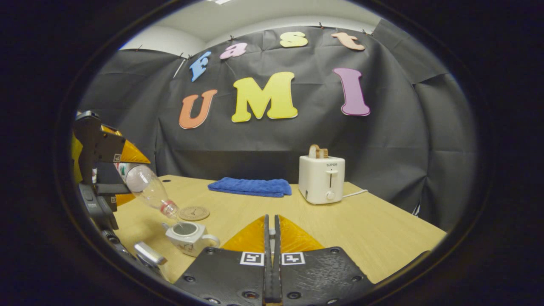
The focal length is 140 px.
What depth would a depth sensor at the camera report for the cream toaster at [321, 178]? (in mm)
414 mm
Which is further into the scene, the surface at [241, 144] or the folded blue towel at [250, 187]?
the surface at [241, 144]
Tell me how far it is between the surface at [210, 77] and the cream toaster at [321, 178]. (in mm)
1063 mm
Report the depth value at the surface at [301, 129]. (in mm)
640 mm
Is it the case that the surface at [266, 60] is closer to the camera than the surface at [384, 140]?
no
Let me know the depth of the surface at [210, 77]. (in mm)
776 mm
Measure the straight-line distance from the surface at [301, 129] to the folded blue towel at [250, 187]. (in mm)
385 mm
